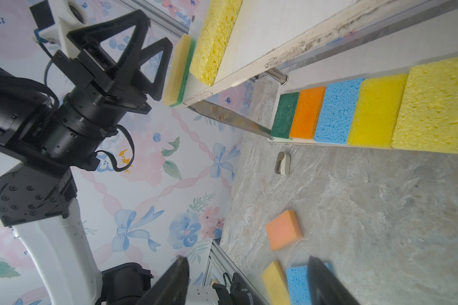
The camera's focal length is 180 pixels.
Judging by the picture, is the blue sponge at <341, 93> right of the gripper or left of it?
right

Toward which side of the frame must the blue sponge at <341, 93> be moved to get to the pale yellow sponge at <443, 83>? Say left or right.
right

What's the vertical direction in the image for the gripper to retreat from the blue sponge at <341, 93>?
down

